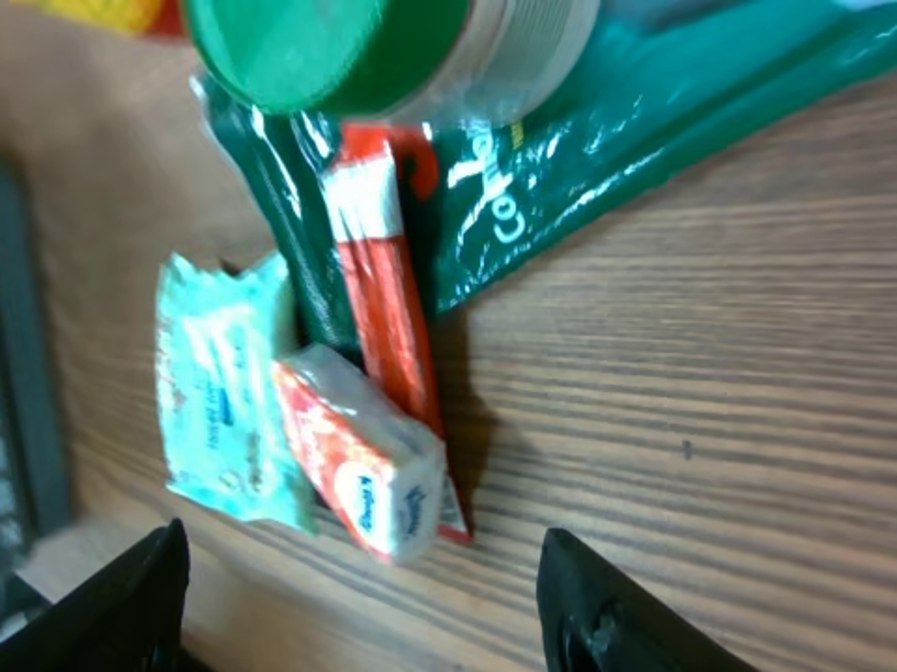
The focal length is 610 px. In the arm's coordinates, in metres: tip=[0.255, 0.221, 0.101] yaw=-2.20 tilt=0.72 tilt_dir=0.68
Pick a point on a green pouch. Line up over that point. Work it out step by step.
Green pouch: at (669, 92)
Going straight down, the gripper lands at: (616, 378)
Error right in the picture: about 0.010 m
Error up in the picture: about 0.078 m
Picture right, in the arm's axes = (cos(yaw), sin(yaw)) = (cos(-2.20), sin(-2.20)) = (-0.589, -0.808)
Picture up, in the arm's axes = (-sin(yaw), cos(yaw)) = (0.808, -0.589)
Move = error right * picture right + error up * picture up = 0.010 * (-0.589, -0.808) + 0.078 * (0.808, -0.589) = (0.057, -0.054) m
Goal = tip + move = (0.255, 0.221) + (0.057, -0.054) = (0.312, 0.167) m
Distance to move = sqrt(0.057^2 + (-0.054)^2) = 0.079 m
Lined up to begin with (within 0.02 m)? 0.079 >= 0.02, so no
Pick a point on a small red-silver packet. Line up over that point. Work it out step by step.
Small red-silver packet: at (370, 456)
Going straight down, the gripper lands at: (616, 378)
Error right in the picture: about -0.058 m
Error up in the picture: about -0.029 m
Picture right, in the arm's axes = (cos(yaw), sin(yaw)) = (cos(-2.20), sin(-2.20)) = (-0.589, -0.808)
Picture up, in the arm's axes = (-sin(yaw), cos(yaw)) = (0.808, -0.589)
Move = error right * picture right + error up * picture up = -0.058 * (-0.589, -0.808) + (-0.029) * (0.808, -0.589) = (0.011, 0.064) m
Goal = tip + move = (0.255, 0.221) + (0.011, 0.064) = (0.266, 0.285) m
Distance to move = sqrt(0.011^2 + 0.064^2) = 0.065 m
Lined up to begin with (within 0.02 m)? 0.065 >= 0.02, so no
